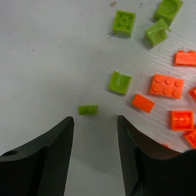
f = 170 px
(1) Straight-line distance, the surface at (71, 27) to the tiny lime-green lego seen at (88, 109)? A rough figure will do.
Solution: about 8 centimetres
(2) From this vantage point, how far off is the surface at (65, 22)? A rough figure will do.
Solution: about 16 centimetres
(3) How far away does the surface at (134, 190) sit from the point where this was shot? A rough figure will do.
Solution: about 8 centimetres
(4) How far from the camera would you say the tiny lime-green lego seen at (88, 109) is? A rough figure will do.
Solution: about 15 centimetres
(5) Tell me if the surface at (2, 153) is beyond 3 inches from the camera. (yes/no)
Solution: yes
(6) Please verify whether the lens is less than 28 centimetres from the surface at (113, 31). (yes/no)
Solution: yes
